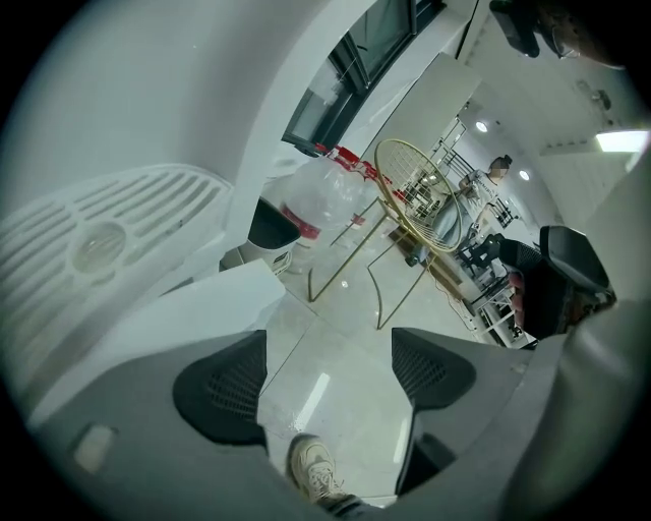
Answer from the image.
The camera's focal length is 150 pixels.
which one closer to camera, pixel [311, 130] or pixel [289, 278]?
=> pixel [289, 278]
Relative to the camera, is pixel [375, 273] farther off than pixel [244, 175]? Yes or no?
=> yes
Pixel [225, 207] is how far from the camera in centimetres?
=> 7.8
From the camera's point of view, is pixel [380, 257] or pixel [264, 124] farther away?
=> pixel [380, 257]
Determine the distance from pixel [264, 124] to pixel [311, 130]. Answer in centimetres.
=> 141.6
